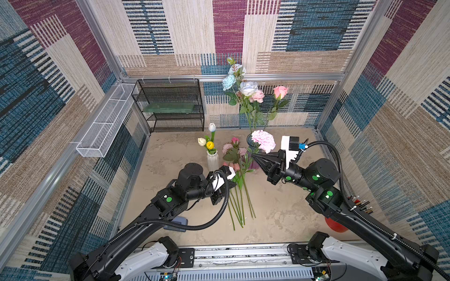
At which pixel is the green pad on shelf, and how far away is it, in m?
(152, 107), 1.001 m
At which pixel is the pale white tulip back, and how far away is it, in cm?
(212, 128), 81.4 cm
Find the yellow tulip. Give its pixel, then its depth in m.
(210, 145), 0.737 m
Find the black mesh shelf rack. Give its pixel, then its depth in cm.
(176, 105), 108.7 cm
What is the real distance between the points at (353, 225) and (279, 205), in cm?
44.8
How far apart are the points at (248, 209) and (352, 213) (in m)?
0.489
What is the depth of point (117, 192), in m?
0.915
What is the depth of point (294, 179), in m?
0.522
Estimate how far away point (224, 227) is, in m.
0.832
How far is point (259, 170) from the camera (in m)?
1.019
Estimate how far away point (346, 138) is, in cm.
99.3
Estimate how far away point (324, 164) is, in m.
0.465
